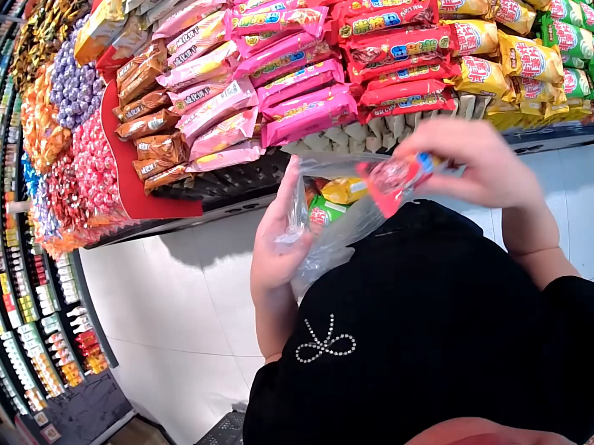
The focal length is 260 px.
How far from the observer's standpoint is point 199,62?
10.90 inches

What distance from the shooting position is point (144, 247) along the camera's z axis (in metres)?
1.93

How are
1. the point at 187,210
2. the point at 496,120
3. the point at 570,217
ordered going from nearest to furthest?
the point at 496,120, the point at 187,210, the point at 570,217

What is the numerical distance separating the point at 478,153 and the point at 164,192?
48.6cm

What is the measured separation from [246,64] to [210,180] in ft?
0.76

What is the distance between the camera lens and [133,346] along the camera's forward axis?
1.90 meters

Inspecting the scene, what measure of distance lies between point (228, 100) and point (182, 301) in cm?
186.7

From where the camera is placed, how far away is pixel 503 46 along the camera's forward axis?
187 mm

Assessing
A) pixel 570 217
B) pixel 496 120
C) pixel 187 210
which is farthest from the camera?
pixel 570 217

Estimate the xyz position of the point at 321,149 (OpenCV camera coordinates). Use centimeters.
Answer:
(3.7, -11.4, 38.9)

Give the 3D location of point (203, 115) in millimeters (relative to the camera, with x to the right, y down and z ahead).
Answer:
(-132, -144, 318)

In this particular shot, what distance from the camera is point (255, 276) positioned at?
0.29 meters

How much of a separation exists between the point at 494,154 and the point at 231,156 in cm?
32.5

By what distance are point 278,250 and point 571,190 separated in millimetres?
1851

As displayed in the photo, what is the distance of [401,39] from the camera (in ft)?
0.72

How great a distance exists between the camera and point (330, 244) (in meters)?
0.30

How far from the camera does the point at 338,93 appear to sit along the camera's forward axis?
0.28 metres

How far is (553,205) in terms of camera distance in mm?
1034

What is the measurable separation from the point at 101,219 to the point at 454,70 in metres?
0.84

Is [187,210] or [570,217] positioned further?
[570,217]

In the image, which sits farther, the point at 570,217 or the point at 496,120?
the point at 570,217

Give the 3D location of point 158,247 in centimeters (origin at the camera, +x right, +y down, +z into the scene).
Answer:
(-111.8, 20.1, 186.5)
